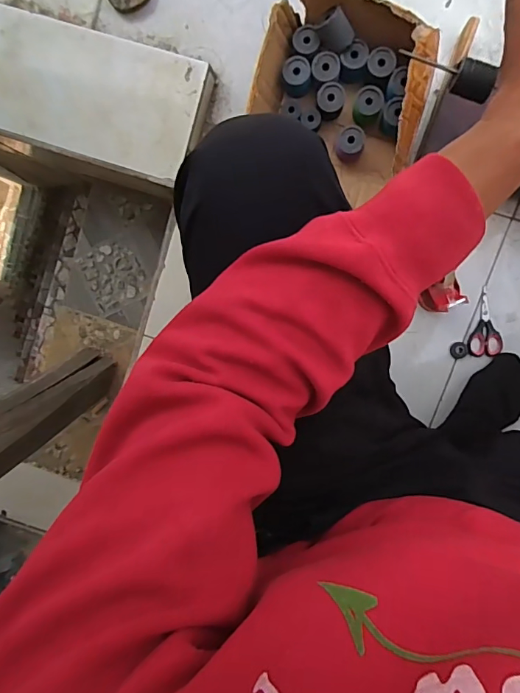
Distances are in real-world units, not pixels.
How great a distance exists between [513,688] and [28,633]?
208 millimetres

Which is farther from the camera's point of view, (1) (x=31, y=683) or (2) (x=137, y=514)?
(2) (x=137, y=514)

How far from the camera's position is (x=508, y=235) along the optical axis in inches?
29.98

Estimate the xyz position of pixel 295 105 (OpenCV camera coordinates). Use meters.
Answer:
(0.060, -0.403, 0.739)

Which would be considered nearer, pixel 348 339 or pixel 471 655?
pixel 471 655

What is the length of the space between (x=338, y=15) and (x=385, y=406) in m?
0.593

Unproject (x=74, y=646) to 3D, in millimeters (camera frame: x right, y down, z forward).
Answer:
(-73, 117, 175)

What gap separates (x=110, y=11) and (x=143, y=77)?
0.166 m

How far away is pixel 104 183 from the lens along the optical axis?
968mm

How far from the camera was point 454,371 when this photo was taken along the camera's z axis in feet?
2.620

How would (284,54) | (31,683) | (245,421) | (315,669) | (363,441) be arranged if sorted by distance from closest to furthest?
(31,683), (315,669), (245,421), (363,441), (284,54)

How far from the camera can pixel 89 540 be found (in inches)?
8.52

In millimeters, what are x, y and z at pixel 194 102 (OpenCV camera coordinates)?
(-110, -406, 734)

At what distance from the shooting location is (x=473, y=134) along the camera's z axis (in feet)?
0.883

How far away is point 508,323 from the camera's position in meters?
0.775

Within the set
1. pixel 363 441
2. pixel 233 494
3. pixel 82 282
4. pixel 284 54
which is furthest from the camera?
pixel 82 282

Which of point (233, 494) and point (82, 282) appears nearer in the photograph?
point (233, 494)

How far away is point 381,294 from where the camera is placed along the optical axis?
284 mm

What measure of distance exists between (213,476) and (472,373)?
2.231 ft

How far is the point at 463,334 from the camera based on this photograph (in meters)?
0.787

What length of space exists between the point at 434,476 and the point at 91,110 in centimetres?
76.7

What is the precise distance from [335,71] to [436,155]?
542 mm

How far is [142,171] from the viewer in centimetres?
75.1
